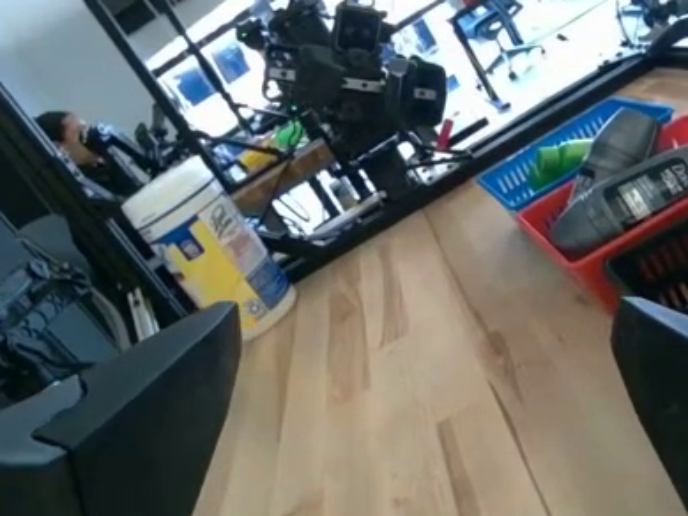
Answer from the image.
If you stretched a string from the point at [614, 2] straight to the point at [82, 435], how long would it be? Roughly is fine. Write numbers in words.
three hundred eighty-eight centimetres

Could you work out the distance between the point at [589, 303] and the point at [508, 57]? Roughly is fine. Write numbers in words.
three hundred forty-two centimetres

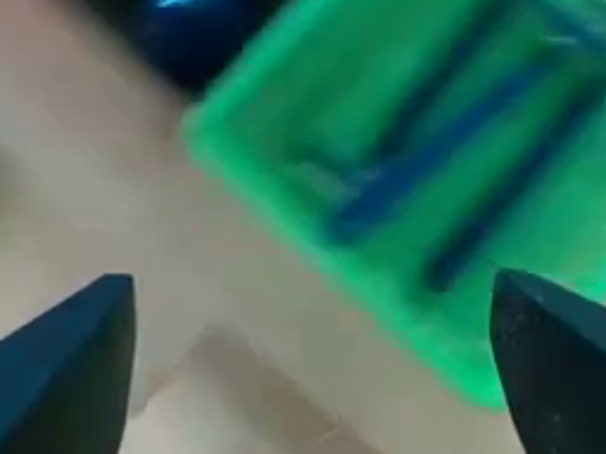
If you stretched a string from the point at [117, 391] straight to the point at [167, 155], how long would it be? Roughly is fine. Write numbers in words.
nineteen centimetres

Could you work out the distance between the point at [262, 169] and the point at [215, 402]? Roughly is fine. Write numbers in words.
eight centimetres

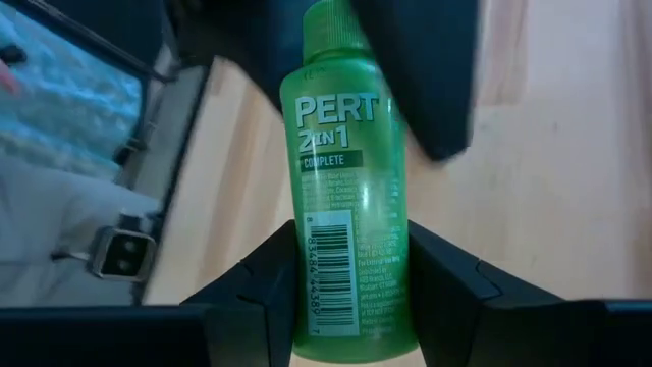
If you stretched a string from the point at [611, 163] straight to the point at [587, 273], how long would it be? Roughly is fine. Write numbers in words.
six centimetres

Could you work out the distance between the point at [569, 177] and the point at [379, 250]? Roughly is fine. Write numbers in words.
sixteen centimetres

